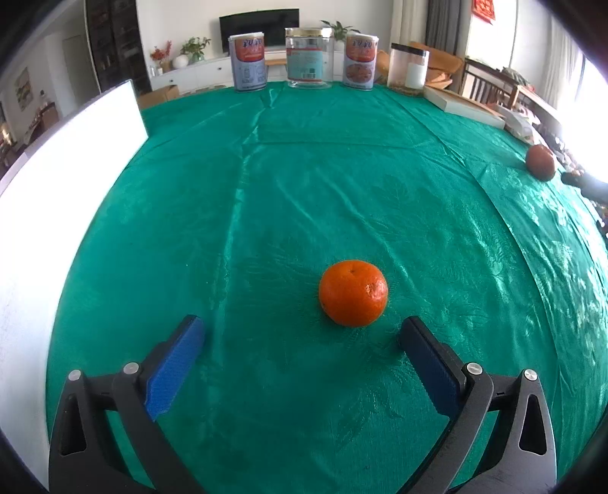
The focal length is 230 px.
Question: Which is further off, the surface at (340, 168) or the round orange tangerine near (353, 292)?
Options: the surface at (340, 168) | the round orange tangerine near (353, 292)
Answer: the surface at (340, 168)

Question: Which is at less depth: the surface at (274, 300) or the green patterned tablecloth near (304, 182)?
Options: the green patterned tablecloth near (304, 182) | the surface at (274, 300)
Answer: the surface at (274, 300)

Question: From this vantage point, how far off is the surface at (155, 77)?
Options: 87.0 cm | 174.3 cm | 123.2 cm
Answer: 174.3 cm

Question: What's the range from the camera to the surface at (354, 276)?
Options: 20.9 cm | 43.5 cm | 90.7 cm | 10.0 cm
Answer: 10.0 cm

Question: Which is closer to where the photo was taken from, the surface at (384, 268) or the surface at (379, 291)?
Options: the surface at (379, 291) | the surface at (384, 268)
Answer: the surface at (379, 291)

